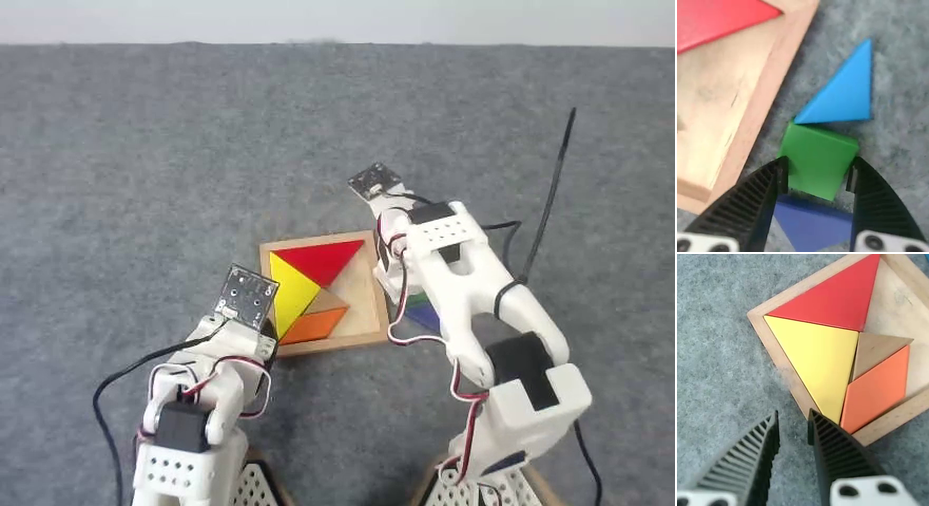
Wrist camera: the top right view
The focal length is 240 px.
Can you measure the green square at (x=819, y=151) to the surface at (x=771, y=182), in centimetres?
2.8cm.
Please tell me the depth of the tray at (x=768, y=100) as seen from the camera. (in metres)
0.106m.
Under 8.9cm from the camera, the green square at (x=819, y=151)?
No.
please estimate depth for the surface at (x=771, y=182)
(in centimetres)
10.3cm.
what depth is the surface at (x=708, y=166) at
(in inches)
5.1in.
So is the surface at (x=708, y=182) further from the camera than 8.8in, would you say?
No.
